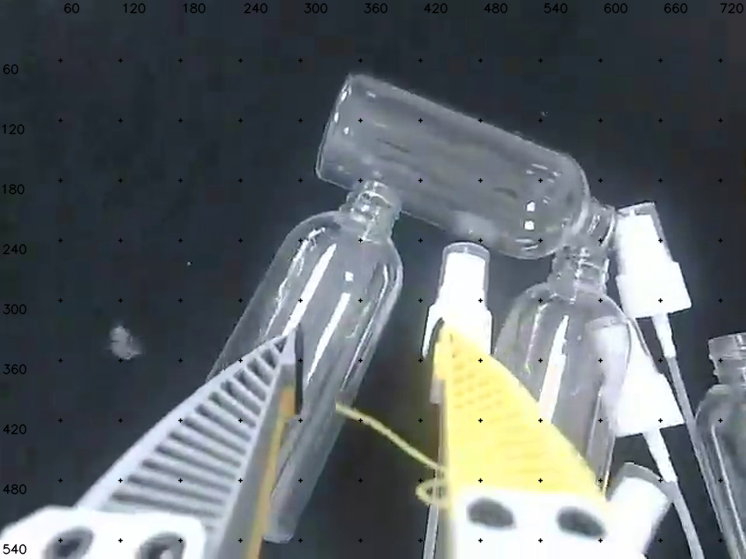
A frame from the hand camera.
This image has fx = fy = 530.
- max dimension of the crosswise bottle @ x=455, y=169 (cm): 9.4
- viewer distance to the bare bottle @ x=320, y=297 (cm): 15.9
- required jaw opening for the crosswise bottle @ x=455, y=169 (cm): 3.9
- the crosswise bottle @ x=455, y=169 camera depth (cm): 18.0
